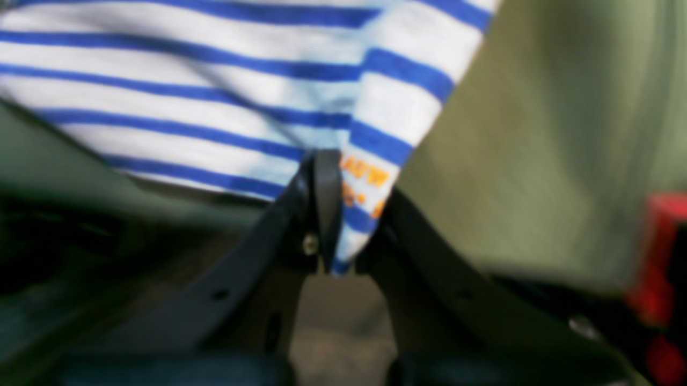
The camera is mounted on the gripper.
[request] how far away is the spot at pixel (71,42) from the camera in this shot
Tell me briefly.
[reply] I'd estimate 11.1 cm.
[request] In terms of distance from the camera, by what margin does the spot at pixel (476,203) exceed the spot at pixel (443,258)? Tell me briefly.
[reply] About 6.4 cm further away.
[request] Q: distance between the spot at pixel (51,161) and the spot at pixel (443,258)? Tell me briefly.
[reply] I'd say 16.4 cm.
